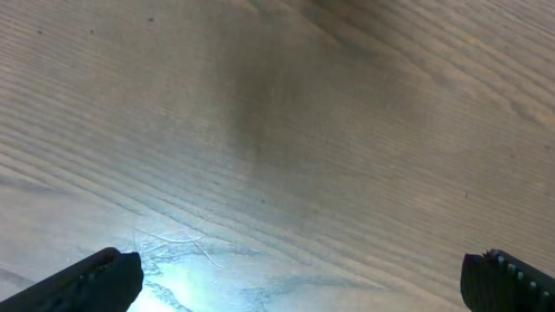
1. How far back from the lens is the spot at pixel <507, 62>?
31.6 centimeters
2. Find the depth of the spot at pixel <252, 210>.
29.0 centimeters
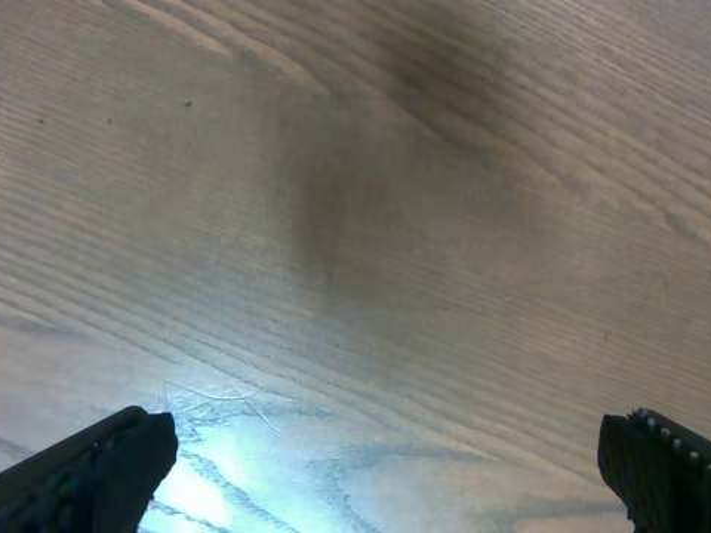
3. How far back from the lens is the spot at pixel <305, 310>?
29.0 centimeters
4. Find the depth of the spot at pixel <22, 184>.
27.9 centimeters
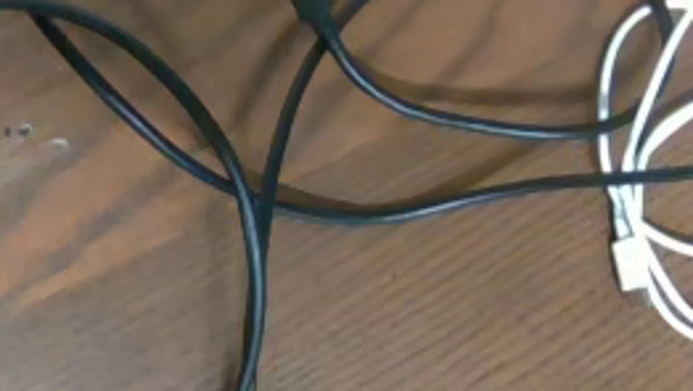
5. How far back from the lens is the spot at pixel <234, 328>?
27.5 centimeters
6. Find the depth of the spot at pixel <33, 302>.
26.1 centimeters
